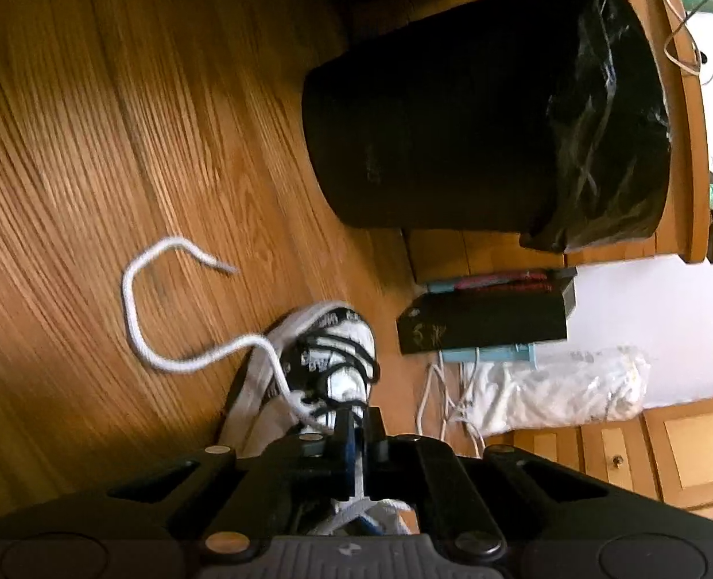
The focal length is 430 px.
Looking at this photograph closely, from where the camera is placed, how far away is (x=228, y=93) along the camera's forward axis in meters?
0.265

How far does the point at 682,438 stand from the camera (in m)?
0.893

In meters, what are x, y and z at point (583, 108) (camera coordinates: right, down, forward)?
(0.150, -0.123, 0.238)

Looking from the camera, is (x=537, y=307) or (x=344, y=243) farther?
(x=537, y=307)

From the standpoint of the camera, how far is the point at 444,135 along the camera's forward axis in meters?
0.317

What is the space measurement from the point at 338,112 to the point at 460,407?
71.8 centimetres

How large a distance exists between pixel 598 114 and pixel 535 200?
94mm

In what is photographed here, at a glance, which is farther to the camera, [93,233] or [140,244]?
[140,244]

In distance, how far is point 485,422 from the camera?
93.0 cm

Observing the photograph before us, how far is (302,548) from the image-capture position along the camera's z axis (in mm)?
57

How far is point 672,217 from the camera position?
48.8cm

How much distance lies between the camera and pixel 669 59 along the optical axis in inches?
15.28

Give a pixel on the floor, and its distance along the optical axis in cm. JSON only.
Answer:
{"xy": [73, 131], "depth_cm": 15.1}

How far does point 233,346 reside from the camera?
23.7 centimetres

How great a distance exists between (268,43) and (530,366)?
2.867 ft

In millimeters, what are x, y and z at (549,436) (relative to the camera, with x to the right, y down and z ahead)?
(553, 416, 1087)

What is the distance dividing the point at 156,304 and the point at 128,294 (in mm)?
22

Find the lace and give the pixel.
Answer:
(148, 354)
